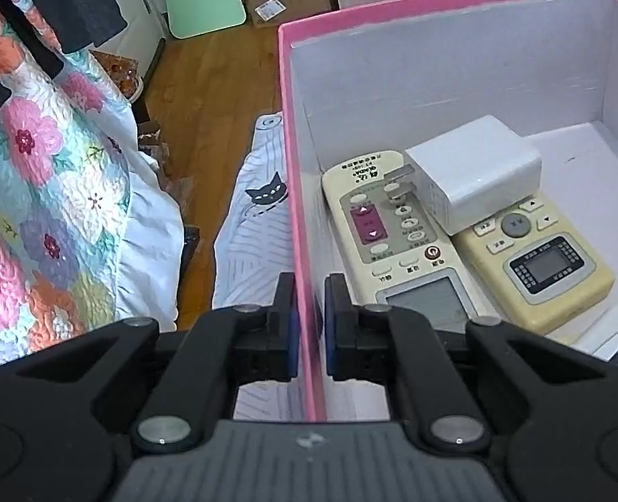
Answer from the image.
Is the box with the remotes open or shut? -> It's open at the top.
Determine whether the spot at pixel (17, 331) or the spot at pixel (164, 56) is closer to the camera. Tell me briefly. -> Looks like the spot at pixel (17, 331).
What distance is the spot at pixel (248, 119) from the camera at (inches)? Tell me briefly. -> Roughly 63.7 inches from the viewpoint.
Distance of the white charger at (482, 171) from the lens (inches)? Tell me briefly. -> Somewhere near 8.8 inches.
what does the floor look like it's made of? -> Wood, or a wood-look finish
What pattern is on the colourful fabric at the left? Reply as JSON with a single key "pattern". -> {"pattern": "floral"}
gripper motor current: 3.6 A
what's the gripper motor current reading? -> 3.6 A
How much distance separates the camera from the spot at pixel (487, 290) (inches)? Tell me briefly. -> The camera is 9.2 inches from the spot at pixel (487, 290).
